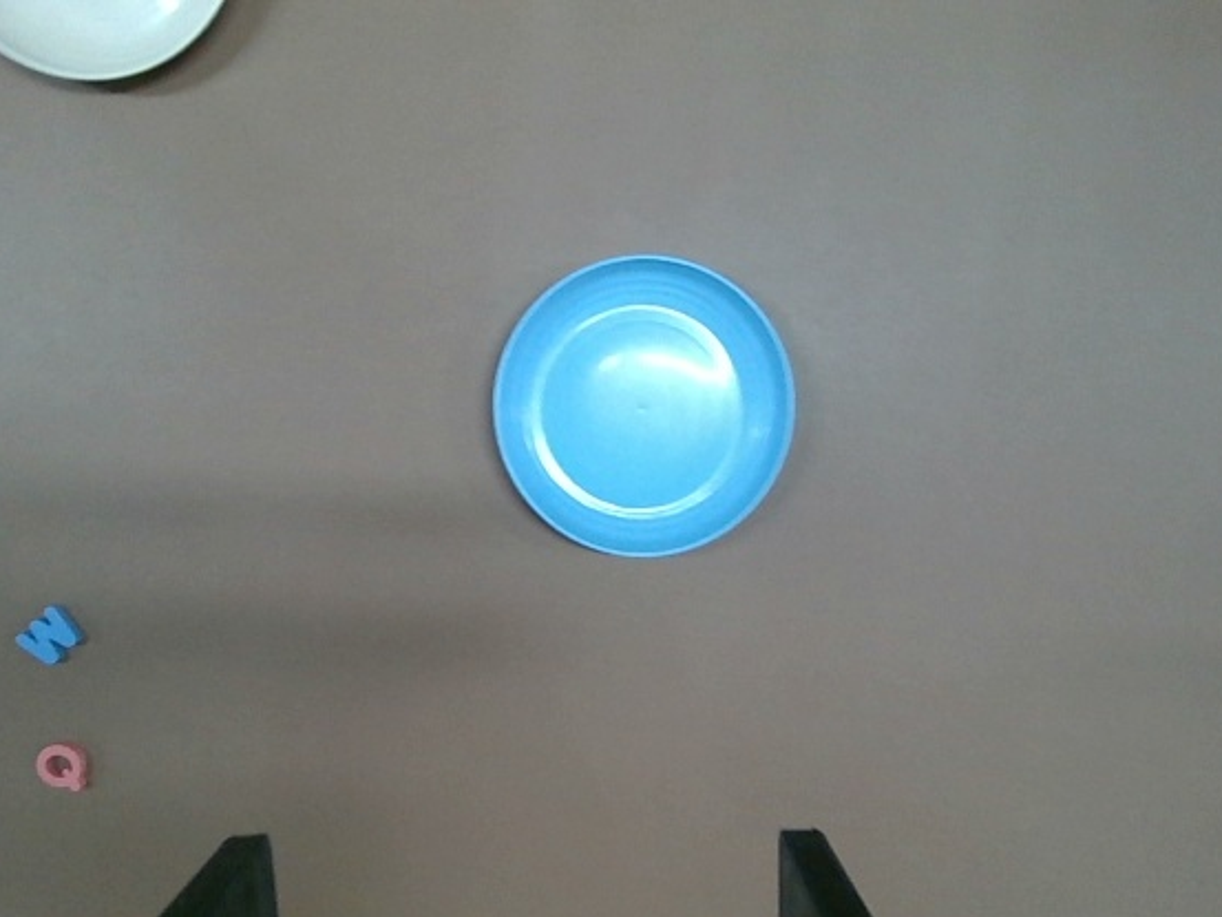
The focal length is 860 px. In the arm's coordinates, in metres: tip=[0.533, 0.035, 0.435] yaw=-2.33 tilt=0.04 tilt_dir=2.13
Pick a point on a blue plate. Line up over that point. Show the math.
Blue plate: at (644, 403)
Spot straight below the gripper: (569, 527)
Offset right in the picture ≈ 0.052 m
Offset up in the picture ≈ 0.084 m
Picture right, in the arm's axes = (cos(yaw), sin(yaw)) = (cos(-2.33), sin(-2.33)) = (-0.688, -0.725)
Picture up, in the arm's axes = (-sin(yaw), cos(yaw)) = (0.725, -0.688)
Move = offset right · picture right + offset up · picture up = 0.052 · (-0.688, -0.725) + 0.084 · (0.725, -0.688) = (0.025, -0.095) m
New position = tip + move = (0.533, 0.035) + (0.025, -0.095) = (0.558, -0.060) m
Length of the move = √(0.025² + (-0.095)²) = 0.098 m
Already lined up (within 0.02 m)? 0.098 ≥ 0.02, so no
